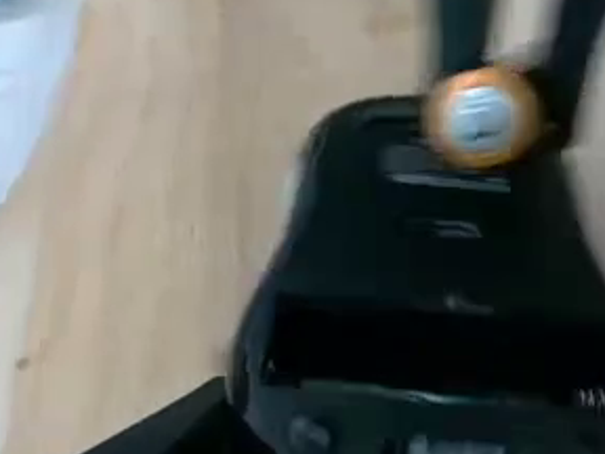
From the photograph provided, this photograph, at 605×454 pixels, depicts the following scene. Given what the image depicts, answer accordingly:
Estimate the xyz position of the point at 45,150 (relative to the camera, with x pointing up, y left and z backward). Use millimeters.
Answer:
(21, 72, -204)

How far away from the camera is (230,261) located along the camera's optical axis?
0.165 m

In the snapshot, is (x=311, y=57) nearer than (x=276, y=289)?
No

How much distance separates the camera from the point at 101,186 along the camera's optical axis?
0.190 metres

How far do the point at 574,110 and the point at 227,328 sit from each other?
0.086 meters

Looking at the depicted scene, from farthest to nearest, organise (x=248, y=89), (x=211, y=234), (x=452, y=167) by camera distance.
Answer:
(x=248, y=89)
(x=211, y=234)
(x=452, y=167)

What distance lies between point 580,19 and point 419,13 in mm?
114

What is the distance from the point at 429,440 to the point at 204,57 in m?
0.158

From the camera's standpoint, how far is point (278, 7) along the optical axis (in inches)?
8.91

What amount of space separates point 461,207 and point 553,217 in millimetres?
15

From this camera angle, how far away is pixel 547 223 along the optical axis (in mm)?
108

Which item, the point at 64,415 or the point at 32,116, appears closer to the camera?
the point at 64,415

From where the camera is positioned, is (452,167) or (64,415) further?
(64,415)

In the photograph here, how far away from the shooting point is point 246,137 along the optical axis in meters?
0.191

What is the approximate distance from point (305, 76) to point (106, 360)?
0.098 metres

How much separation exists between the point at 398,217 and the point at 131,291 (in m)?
0.079

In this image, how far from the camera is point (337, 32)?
0.213 meters

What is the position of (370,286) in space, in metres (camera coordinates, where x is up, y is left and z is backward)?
(-0.009, -0.011, -0.103)

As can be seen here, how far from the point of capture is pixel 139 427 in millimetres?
86

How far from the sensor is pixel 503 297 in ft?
0.325

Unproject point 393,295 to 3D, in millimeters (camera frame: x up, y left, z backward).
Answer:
(-10, -14, -101)

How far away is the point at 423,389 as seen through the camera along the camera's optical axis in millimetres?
96

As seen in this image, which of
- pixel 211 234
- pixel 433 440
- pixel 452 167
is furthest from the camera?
pixel 211 234
